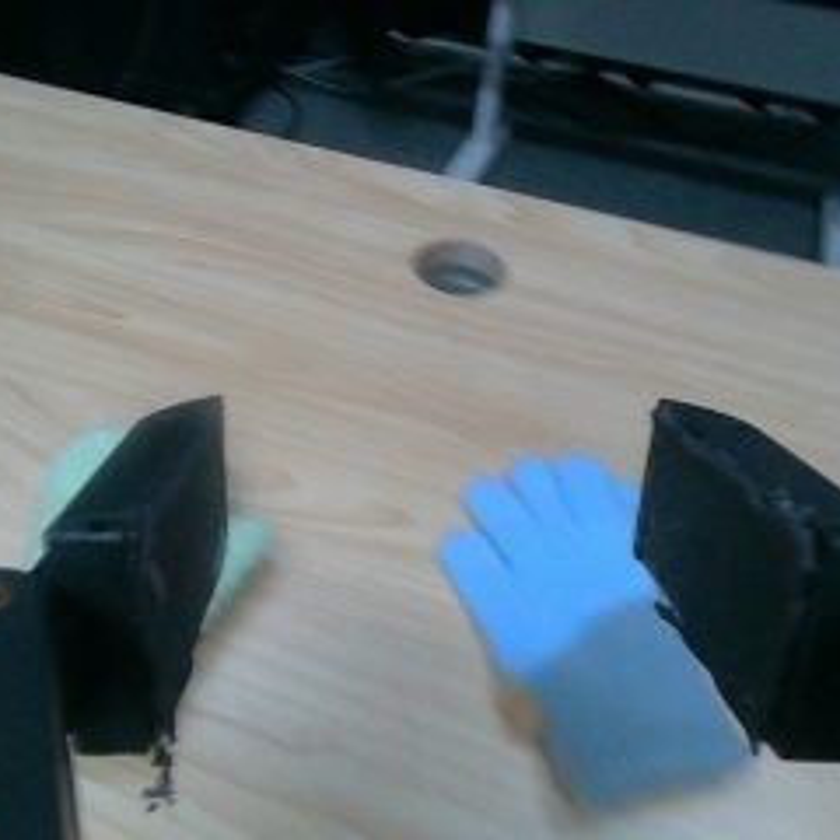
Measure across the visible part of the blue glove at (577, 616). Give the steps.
Actual size ≈ 12.7 cm
Edge pixels: (514, 466), (652, 791)
Size in the image = √((652 - 514)² + (791 - 466)²) = 353 px
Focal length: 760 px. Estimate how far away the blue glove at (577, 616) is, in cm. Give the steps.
Distance = focal length × actual size / size in the image = 760 × 12.7 / 353 = 27.3 cm
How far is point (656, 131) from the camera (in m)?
1.794
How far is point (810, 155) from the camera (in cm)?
173.9
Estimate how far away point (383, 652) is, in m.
0.259
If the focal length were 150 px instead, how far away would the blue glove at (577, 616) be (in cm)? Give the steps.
Distance = focal length × actual size / size in the image = 150 × 12.7 / 353 = 5.4 cm
